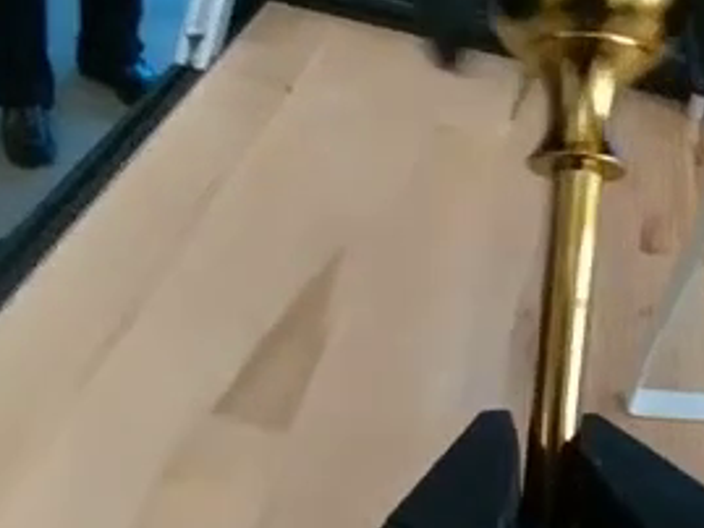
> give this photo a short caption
gripper holding a shiny metallic object
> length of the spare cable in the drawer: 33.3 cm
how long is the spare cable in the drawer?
33.3 cm
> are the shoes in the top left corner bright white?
no, they're dark, close to black
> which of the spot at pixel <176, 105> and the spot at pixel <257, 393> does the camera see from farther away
The spot at pixel <176, 105>
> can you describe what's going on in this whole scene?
a dark gripper is holding a shiny gold-colored object with a narrow shaft and a wider, rounded top. behind it is a light wooden surface with a darker triangular patch in the grain. in the top left corner, someone's legs and dark shoes are visible on the floor.
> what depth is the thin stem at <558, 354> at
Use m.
Approx. 0.099 metres
